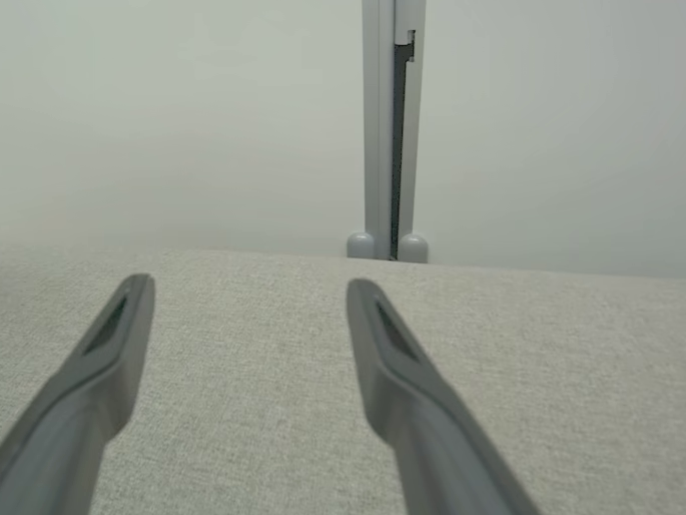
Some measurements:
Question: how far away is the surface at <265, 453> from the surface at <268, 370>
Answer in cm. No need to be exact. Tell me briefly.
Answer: The real-world distance between the surface at <268, 370> and the surface at <265, 453> is approximately 6 centimeters.

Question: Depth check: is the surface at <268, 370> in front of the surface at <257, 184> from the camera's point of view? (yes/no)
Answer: yes

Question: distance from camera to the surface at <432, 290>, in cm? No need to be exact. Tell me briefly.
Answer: The z-distance from the camera to the surface at <432, 290> is 37 centimeters.

